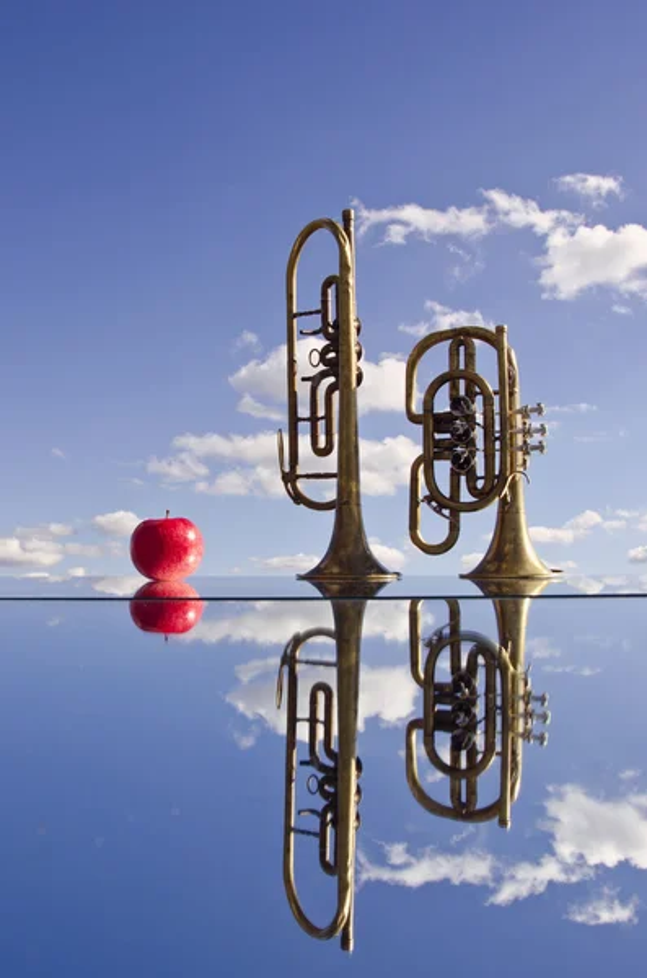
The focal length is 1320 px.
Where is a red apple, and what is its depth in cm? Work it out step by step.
Position in the image: (167, 548)
Edge pixels: (131, 550), (202, 546)
Size in pixels = √((202 - 131)² + (550 - 546)²) = 71 px
Real size ≈ 8.7 cm
Depth = focal length · real size / size in pixels = 1320 · 8.7 / 71 = 161.7 cm
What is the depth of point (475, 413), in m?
1.445
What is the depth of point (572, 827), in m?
0.650
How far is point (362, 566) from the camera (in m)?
1.436
